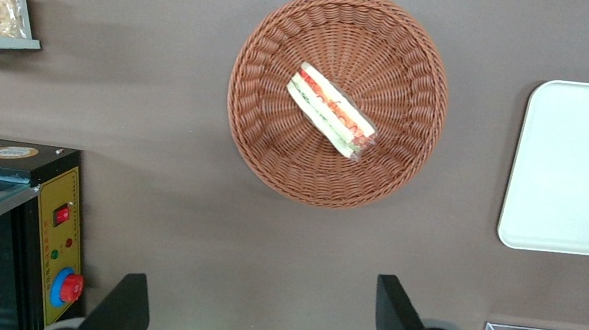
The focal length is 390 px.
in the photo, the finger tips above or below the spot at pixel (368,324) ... above
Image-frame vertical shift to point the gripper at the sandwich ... up
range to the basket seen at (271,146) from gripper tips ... 0.426 m
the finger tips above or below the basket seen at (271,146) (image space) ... below
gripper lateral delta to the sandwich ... right by 0.060 m
